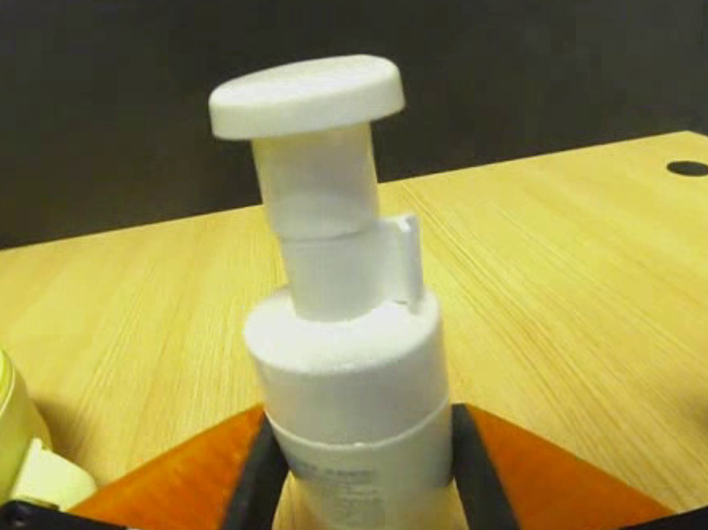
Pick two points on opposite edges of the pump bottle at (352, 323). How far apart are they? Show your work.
Physical size ≈ 4.2 cm
Edges: (246, 342), (439, 308)
Size in pixels = √((439 − 246)² + (342 − 308)²) = 196 px
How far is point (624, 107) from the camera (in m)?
0.593
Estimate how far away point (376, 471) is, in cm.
10.6
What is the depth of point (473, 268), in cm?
36.0
